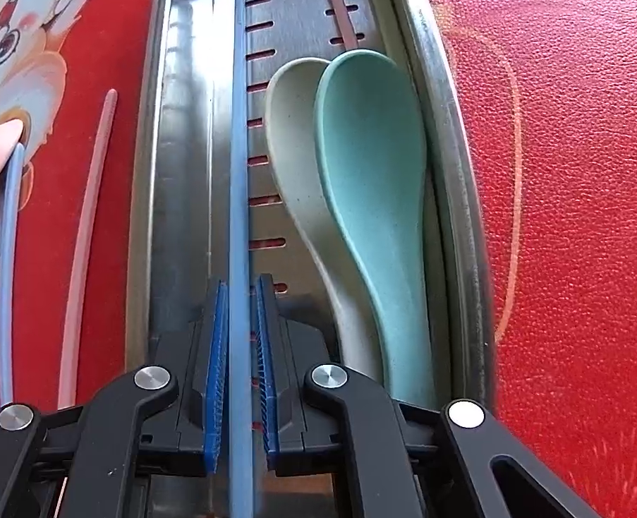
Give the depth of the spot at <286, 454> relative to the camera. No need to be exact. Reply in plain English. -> 7 centimetres.
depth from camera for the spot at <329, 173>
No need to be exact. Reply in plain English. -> Roughly 12 centimetres from the viewpoint.
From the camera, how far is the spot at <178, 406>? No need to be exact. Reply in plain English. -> About 8 centimetres from the camera.
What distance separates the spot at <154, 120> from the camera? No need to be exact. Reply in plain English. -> Approximately 12 centimetres.
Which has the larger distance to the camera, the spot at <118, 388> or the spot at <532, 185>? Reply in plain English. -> It would be the spot at <532, 185>.
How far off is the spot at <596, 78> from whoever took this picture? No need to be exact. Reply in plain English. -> I'd say 13 centimetres.
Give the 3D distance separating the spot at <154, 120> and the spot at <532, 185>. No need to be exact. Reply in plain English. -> About 13 centimetres, straight-line.
